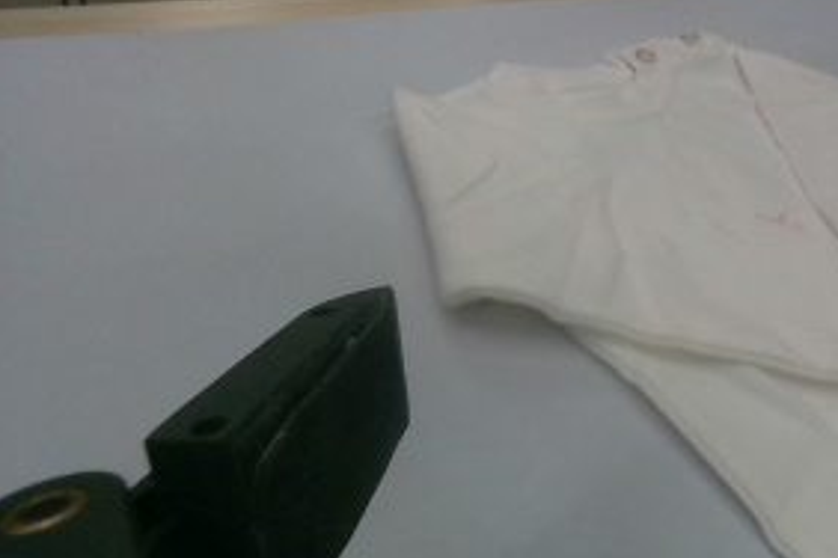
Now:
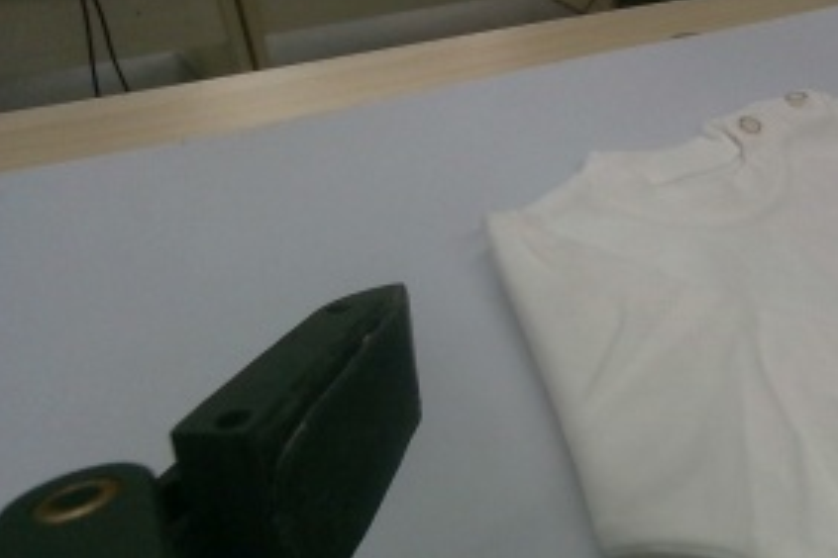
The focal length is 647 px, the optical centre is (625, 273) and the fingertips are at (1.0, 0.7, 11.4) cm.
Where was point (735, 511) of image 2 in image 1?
[551, 280]
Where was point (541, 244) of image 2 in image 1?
[436, 113]
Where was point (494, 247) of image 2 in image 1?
[396, 114]
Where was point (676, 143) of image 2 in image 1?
[577, 66]
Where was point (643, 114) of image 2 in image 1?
[554, 43]
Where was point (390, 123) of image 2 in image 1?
[331, 32]
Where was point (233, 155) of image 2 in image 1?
[184, 44]
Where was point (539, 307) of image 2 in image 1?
[423, 151]
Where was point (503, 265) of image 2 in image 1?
[401, 125]
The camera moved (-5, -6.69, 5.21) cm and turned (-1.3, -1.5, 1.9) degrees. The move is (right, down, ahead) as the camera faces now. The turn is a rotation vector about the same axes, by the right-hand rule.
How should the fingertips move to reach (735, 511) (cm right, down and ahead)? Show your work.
Same point in image 1: (551, 280)
Lens distortion: small
Without the rotation = (551, 280) rotated by (1.3, 1.5, -1.9) degrees = (568, 267)
Disparity in y = 267 - 511 = -244 px
Pixels from centre = 267 - 273 = -6 px
Depth = (focal length · move down - pixels from centre · move ahead) / disparity = (647 · (-6.69) - (-6) · 5.21) / (-244) = (-4328.43 - (-31.26)) / (-244) = -4297.17 / (-244) = 17.6 cm
Right of the camera = (x - centre x) · depth / focal length = (735 - 625) · 17.6 / 647 = 3.0 cm
Down from the camera = (y - centre y) · depth / focal length = (511 - 273) · 17.6 / 647 = 6.5 cm
From the fingertips = (right, down, depth) - fingertips = (3.0, 6.5, 17.6) - (1.0, 0.7, 11.4) = (2.0, 5.8, 6.2) cm
Would closing now pinch that exact spot? no
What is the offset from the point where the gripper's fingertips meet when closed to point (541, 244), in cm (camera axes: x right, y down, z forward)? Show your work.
Same point in image 1: (436, 113)
Lens distortion: small
Without the rotation = (436, 113) rotated by (1.3, 1.5, -1.9) degrees = (448, 105)
Disparity in y = 105 - 244 = -139 px
Pixels from centre = 105 - 273 = -168 px
Depth = (focal length · move down - pixels from centre · move ahead) / disparity = (647 · (-6.69) - (-168) · 5.21) / (-139) = (-4328.43 - (-875.28)) / (-139) = -3453.15 / (-139) = 24.8 cm
Right of the camera = (x - centre x) · depth / focal length = (541 - 625) · 24.8 / 647 = -3.2 cm
Down from the camera = (y - centre y) · depth / focal length = (244 - 273) · 24.8 / 647 = -1.1 cm
From the fingertips = (right, down, depth) - fingertips = (-3.2, -1.1, 24.8) - (1.0, 0.7, 11.4) = (-4.2, -1.8, 13.4) cm
Would closing now pinch that exact spot? no
